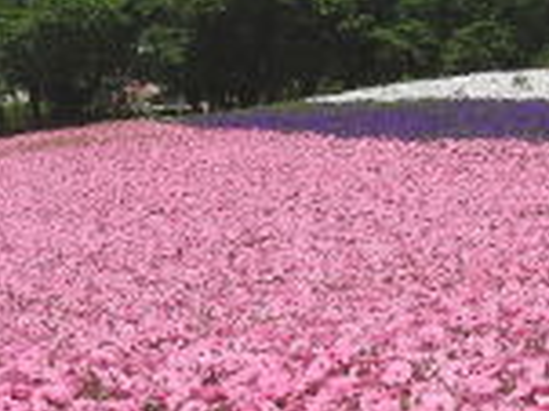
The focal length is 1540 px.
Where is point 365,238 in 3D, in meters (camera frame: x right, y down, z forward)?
(0.60, 0.22, 10.71)

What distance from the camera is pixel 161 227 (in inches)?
478

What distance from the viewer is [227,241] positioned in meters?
11.0

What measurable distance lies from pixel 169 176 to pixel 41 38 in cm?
1613

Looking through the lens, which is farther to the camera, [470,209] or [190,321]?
[470,209]

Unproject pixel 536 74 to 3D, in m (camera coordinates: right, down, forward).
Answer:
(4.89, -2.51, 30.27)

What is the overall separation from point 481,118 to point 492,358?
1550cm

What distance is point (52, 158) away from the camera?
20.7m

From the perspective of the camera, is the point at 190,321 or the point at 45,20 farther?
the point at 45,20

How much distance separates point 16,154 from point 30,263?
1269 cm

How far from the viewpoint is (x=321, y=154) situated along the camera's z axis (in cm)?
1788

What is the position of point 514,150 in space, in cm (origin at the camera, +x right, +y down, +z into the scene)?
(248, -58, 1677)

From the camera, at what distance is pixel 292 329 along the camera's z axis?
6404 millimetres

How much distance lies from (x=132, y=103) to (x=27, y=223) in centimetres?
3319

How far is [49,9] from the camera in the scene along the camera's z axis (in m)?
30.8

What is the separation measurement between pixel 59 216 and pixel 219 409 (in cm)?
887

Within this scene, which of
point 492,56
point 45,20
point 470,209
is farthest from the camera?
point 492,56

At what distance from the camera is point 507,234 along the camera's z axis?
34.5 feet

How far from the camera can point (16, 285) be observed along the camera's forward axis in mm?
8606

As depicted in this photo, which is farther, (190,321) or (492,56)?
(492,56)

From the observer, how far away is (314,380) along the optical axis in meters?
5.09

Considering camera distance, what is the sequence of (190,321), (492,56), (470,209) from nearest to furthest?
(190,321)
(470,209)
(492,56)

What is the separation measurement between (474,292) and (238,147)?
40.6 feet
